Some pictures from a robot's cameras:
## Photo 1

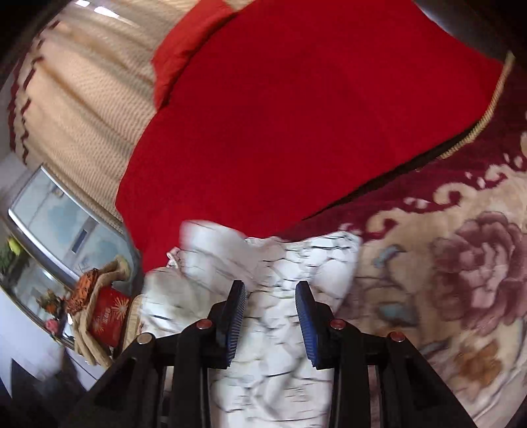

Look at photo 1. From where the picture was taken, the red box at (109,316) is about 0.72 m away.
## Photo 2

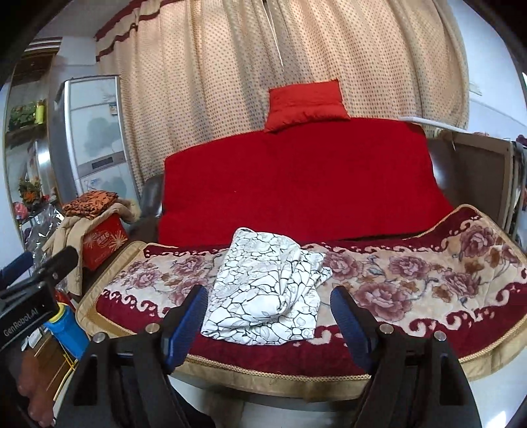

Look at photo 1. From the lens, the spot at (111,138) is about 0.74 m away.
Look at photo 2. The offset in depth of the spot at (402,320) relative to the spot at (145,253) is -0.56 m.
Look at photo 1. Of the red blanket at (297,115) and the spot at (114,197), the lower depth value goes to the red blanket at (297,115).
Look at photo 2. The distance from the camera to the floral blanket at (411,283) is 0.41 m.
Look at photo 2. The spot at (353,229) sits 0.70 m from the camera.
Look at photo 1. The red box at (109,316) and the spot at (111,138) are 0.91 m apart.
